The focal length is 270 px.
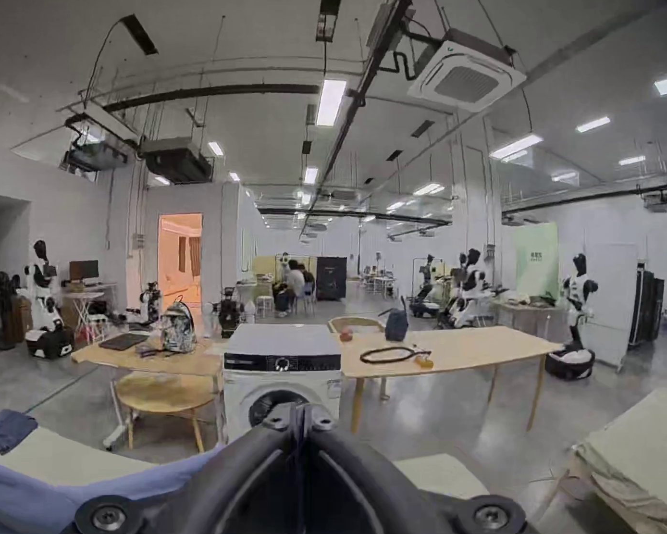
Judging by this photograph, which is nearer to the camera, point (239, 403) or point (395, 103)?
point (239, 403)

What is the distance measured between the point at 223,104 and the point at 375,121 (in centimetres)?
404.9

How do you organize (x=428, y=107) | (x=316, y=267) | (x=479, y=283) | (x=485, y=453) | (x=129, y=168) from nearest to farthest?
(x=485, y=453) → (x=479, y=283) → (x=129, y=168) → (x=428, y=107) → (x=316, y=267)

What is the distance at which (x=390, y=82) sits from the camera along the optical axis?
16.871 feet

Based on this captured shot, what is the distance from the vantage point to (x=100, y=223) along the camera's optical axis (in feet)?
14.987

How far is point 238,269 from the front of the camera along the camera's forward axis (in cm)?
603.7

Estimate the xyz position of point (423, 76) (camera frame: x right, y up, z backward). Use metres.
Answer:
(1.026, 2.055, -2.438)

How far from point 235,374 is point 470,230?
627.4 cm

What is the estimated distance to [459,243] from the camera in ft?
20.757

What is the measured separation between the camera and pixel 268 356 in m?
1.228

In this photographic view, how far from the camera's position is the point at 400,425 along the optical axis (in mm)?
2012

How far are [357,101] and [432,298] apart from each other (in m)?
4.960

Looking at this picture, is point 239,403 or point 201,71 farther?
point 201,71

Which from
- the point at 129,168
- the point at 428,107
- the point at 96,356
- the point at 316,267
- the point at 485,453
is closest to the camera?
the point at 96,356

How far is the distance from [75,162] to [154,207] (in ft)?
7.436

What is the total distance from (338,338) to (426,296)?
5249 millimetres

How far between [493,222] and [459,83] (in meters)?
4.491

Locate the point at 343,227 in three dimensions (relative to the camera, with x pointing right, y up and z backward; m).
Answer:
(0.336, 1.253, -8.558)

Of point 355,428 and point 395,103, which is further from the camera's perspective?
point 395,103

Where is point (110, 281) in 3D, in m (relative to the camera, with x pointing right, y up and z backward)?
(-4.835, -0.232, -4.608)

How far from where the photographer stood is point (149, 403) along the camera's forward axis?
124.7 centimetres

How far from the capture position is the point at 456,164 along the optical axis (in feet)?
20.802

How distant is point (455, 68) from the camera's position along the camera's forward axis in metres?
2.189
